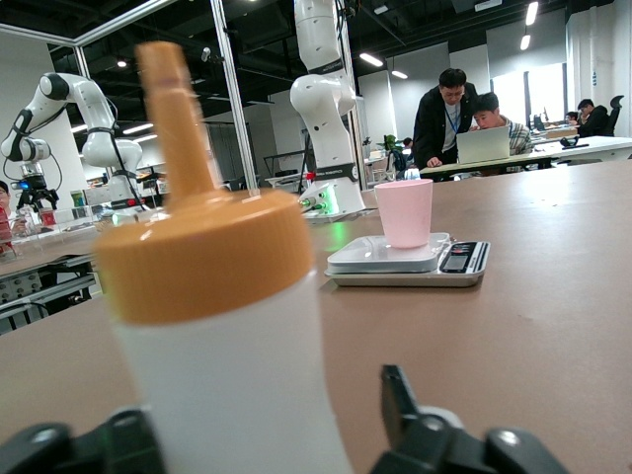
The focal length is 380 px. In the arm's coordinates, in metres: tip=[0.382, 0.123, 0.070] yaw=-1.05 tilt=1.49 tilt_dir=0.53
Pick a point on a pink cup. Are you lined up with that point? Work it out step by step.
Pink cup: pixel (405, 201)
Where the gripper would land if it went straight down: below the picture
Offset right in the picture ≈ 0.129 m
Offset up in the picture ≈ 0.329 m
Picture right, in the arm's axes = (cos(yaw), sin(yaw)) = (cos(-1.05), sin(-1.05)) = (0.498, -0.867)
Picture up, in the arm's axes = (-sin(yaw), cos(yaw)) = (0.867, 0.498)
Move = offset right × picture right + offset up × picture up = 0.129 × (0.498, -0.867) + 0.329 × (0.867, 0.498) = (0.349, 0.052) m
Target = tip + move = (0.382, 0.123) + (0.349, 0.052) = (0.731, 0.175) m
Distance to move = √(0.349² + 0.052²) = 0.353 m
Lined up (within 0.02 m)? 0.353 ≥ 0.02, so no
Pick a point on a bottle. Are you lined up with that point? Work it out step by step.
Bottle: pixel (209, 283)
Where the gripper would land if it went straight down: below the picture
Offset right in the picture ≈ 0.000 m
Offset up in the picture ≈ -0.076 m, ignoring height (the point only appears above the landing spot because of the viewpoint)
Picture right, in the arm's axes = (cos(yaw), sin(yaw)) = (cos(-1.05), sin(-1.05)) = (0.498, -0.867)
Picture up, in the arm's axes = (-sin(yaw), cos(yaw)) = (0.867, 0.498)
Move = offset right × picture right + offset up × picture up = 0.000 × (0.498, -0.867) + (-0.076) × (0.867, 0.498) = (-0.066, -0.038) m
Target = tip + move = (0.382, 0.123) + (-0.066, -0.038) = (0.316, 0.085) m
Distance to move = √((-0.066)² + (-0.038)²) = 0.076 m
Lined up (within 0.02 m)? 0.076 ≥ 0.02, so no
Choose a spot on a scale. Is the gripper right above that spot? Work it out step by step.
Scale: pixel (367, 262)
Where the gripper would land if it went straight down: below the picture
Offset right in the picture ≈ 0.069 m
Offset up in the picture ≈ 0.315 m
Picture right, in the arm's axes = (cos(yaw), sin(yaw)) = (cos(-1.05), sin(-1.05)) = (0.498, -0.867)
Picture up, in the arm's axes = (-sin(yaw), cos(yaw)) = (0.867, 0.498)
Move = offset right × picture right + offset up × picture up = 0.069 × (0.498, -0.867) + 0.315 × (0.867, 0.498) = (0.307, 0.097) m
Target = tip + move = (0.382, 0.123) + (0.307, 0.097) = (0.689, 0.220) m
Distance to move = √(0.307² + 0.097²) = 0.322 m
Lined up (within 0.02 m)? 0.322 ≥ 0.02, so no
